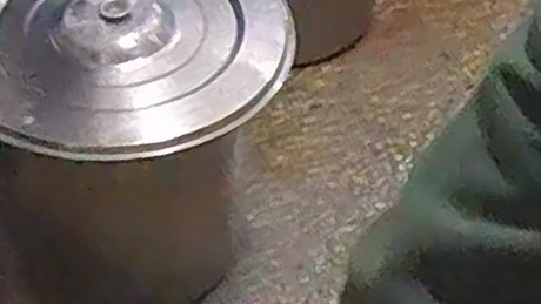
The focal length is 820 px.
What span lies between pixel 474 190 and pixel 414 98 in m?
1.323

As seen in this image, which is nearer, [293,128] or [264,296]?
[264,296]

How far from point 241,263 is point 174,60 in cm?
46.7

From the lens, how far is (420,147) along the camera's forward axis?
163.1 centimetres

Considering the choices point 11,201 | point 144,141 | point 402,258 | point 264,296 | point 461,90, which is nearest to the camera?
point 402,258

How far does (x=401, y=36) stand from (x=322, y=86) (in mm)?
242

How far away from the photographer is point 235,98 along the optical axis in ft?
3.554

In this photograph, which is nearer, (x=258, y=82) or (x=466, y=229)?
(x=466, y=229)

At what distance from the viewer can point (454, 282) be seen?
42.9cm

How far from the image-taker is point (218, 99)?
1.074m

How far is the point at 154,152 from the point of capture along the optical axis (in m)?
0.998

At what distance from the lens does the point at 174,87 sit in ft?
3.541

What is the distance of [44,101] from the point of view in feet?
3.369

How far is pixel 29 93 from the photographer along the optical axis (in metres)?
1.035

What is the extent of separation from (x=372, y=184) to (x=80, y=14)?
0.684 m

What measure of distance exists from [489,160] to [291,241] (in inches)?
42.19

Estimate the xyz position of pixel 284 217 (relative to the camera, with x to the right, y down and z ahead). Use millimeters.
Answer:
(24, 121, 1536)

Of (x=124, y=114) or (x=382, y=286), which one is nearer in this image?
(x=382, y=286)

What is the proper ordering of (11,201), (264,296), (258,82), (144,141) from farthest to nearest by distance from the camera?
(11,201) > (264,296) > (258,82) > (144,141)

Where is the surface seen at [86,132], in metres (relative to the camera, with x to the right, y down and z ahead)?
(-0.226, -0.024, 0.994)

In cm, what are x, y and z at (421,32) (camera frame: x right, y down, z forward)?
(33.6, -26.9, 187.8)

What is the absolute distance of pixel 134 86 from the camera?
1070mm

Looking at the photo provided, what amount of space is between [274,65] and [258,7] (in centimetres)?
11.3
